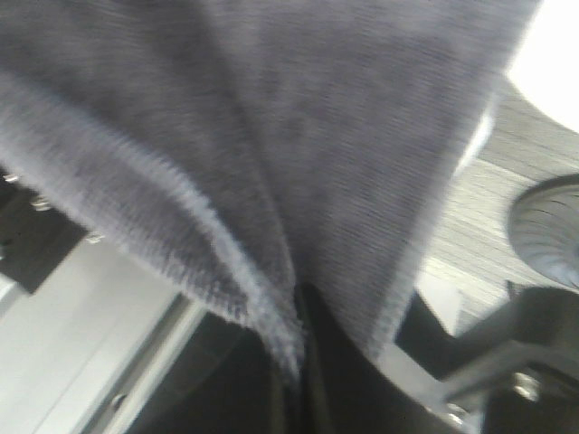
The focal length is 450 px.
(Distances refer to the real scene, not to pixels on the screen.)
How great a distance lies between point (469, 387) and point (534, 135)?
28.17 inches

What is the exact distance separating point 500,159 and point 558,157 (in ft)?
0.307

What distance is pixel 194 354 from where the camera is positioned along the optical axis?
306 millimetres

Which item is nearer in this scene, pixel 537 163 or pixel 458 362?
pixel 458 362

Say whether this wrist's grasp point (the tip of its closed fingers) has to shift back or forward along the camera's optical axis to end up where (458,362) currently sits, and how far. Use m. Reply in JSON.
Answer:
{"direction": "forward", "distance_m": 0.085}

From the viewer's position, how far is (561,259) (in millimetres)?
858

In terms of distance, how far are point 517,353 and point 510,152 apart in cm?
73.3

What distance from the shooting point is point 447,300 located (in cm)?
106.4

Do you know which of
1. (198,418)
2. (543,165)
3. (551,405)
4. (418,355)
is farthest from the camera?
(543,165)

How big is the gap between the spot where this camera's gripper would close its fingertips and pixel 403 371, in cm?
16.6

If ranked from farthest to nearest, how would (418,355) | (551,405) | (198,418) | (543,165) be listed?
(543,165), (418,355), (551,405), (198,418)

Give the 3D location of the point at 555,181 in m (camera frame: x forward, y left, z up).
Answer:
(0.807, -0.468, 0.036)

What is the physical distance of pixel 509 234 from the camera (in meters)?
0.887

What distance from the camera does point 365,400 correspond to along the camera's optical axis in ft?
0.221

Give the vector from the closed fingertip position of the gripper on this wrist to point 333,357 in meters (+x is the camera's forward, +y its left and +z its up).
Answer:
(-0.040, -0.008, 0.004)

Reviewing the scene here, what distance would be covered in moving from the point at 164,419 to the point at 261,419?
0.013 metres

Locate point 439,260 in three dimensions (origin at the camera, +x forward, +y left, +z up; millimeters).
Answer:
(1058, -348, -138)

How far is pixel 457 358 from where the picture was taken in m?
0.208

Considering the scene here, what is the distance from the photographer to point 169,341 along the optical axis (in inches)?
12.06

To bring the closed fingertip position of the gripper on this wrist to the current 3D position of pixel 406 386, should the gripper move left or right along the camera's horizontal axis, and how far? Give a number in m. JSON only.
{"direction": "right", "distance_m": 0.065}

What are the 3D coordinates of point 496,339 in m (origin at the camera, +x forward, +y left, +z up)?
(0.185, -0.084, -0.056)

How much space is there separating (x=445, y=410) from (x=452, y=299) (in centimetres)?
92.6

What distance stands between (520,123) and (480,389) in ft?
2.360

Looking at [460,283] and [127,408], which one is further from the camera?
[460,283]

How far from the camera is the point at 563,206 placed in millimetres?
802

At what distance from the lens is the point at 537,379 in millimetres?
180

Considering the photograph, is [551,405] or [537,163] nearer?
[551,405]
